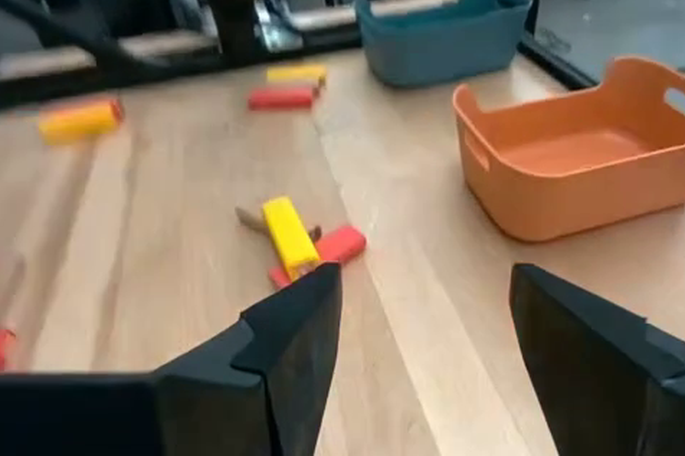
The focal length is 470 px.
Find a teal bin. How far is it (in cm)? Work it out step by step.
Location: (439, 45)
Endpoints: (363, 47), (526, 17)
Size in the image = sqrt((526 - 363)^2 + (47 - 17)^2) = 166 px
True size ≈ 19.7 cm
Depth = focal length * true size / size in the image = 470 * 19.7 / 166 = 55.8 cm
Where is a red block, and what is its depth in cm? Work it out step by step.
Location: (289, 97)
Endpoints: (249, 97), (314, 97)
Size in the image = 314 - 249 = 65 px
True size ≈ 7.7 cm
Depth = focal length * true size / size in the image = 470 * 7.7 / 65 = 55.7 cm
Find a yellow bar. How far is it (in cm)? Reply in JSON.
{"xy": [295, 248], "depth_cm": 33.5}
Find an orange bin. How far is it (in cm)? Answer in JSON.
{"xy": [625, 134], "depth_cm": 45.3}
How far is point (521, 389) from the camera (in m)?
0.28
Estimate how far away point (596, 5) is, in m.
3.12
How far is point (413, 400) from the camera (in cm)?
27.4
